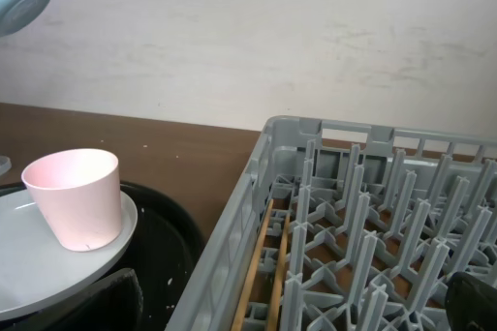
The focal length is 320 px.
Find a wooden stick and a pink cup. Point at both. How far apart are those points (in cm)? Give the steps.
Wooden stick: at (243, 303), depth ≈ 26.0 cm
Pink cup: at (71, 178), depth ≈ 32.1 cm
Gap across the image ≈ 21.3 cm
Depth gap = 32.1 - 26.0 = 6.1 cm
Total distance = sqrt(gap across the image^2 + depth gap^2) = sqrt(21.3^2 + 6.1^2) = 22.2 cm
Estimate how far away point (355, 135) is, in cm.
61.5
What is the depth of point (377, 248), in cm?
33.7
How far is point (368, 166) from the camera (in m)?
0.44
